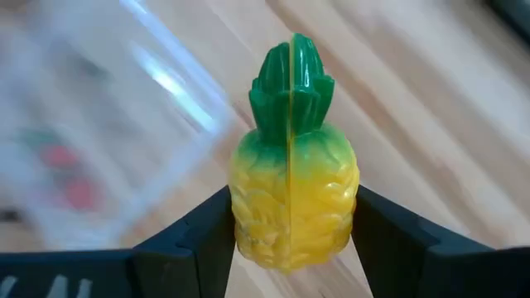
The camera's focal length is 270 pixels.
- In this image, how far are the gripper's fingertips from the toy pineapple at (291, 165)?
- 1.4 in
